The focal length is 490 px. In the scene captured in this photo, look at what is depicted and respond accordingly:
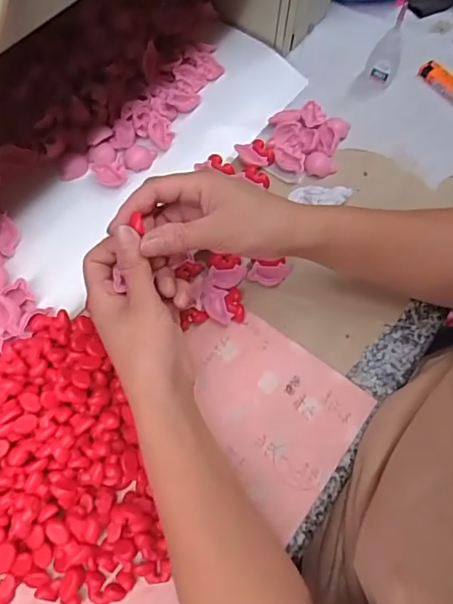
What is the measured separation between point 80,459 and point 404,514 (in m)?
0.22

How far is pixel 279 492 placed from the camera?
1.270 ft

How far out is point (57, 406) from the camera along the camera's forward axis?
36.9 centimetres

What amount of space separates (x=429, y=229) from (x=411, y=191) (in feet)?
0.42

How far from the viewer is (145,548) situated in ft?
1.16

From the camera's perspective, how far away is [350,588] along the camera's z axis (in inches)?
15.46

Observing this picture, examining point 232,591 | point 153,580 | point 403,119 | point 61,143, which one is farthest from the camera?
point 403,119

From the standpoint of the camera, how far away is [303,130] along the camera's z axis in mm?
502

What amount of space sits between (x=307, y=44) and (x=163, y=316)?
0.42 m

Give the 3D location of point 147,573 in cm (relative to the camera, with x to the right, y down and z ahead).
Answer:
(-5.6, 19.0, 35.2)

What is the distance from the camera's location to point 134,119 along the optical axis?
0.48m

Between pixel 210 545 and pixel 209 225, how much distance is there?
0.20 metres

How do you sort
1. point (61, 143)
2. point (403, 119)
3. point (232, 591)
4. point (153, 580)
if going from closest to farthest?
point (232, 591) → point (153, 580) → point (61, 143) → point (403, 119)

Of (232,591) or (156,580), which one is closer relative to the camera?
(232,591)

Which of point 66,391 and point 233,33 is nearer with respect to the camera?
point 66,391

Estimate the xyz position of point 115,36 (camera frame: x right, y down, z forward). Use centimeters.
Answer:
(-11.6, -27.8, 50.2)

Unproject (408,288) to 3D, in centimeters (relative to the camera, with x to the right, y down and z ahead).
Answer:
(15.1, -1.2, 41.2)

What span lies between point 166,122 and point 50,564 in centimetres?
39.5

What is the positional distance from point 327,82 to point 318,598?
0.51 metres

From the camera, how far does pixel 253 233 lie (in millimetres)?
350

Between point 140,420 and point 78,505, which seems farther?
point 78,505

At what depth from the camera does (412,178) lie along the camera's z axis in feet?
1.67

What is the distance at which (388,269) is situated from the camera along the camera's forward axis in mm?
397
